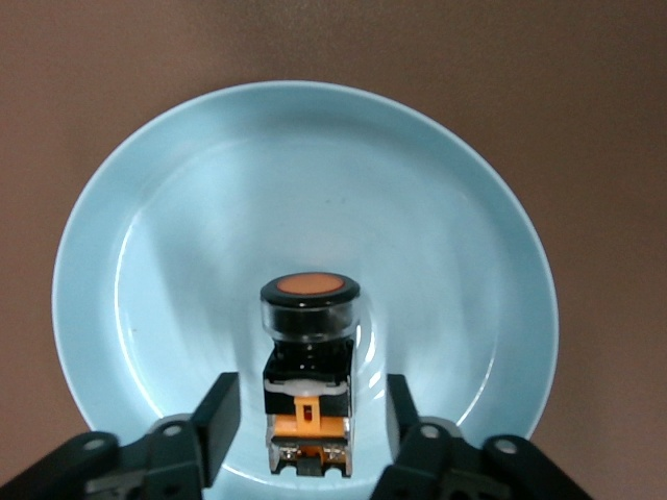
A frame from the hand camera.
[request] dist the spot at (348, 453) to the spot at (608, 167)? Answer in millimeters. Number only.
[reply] 135
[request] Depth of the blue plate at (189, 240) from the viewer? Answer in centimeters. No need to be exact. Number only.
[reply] 15
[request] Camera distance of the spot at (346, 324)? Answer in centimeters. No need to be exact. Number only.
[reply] 13
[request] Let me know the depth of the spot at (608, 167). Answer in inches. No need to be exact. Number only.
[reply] 6
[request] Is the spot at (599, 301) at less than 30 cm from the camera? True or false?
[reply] true
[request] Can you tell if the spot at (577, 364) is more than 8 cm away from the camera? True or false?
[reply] true
